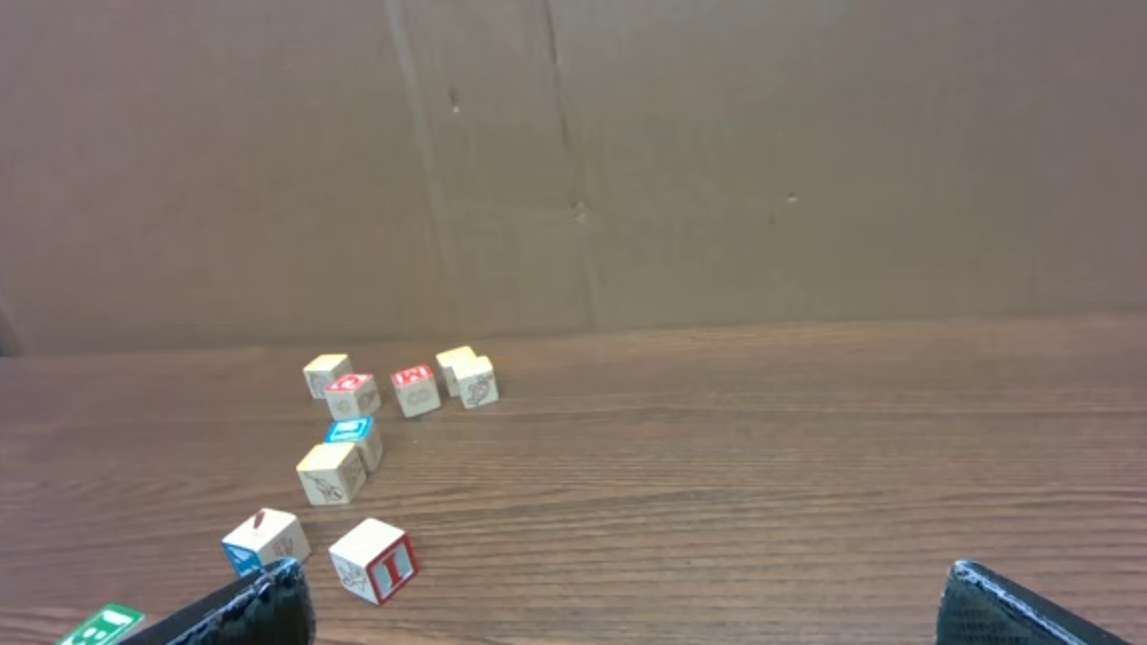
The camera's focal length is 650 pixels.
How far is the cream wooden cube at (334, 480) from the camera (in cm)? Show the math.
Physical size ≈ 4.1 cm
Opposite edges: (323, 445), (342, 502)
Size in the image = √((342 − 323)² + (502 − 445)²) = 60 px
Distance = focal length × physical size ÷ size in the image = 650 × 4.1 ÷ 60 = 44.4 cm
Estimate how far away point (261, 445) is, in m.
0.529
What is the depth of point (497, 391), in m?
0.566
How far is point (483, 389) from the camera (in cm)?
53.8
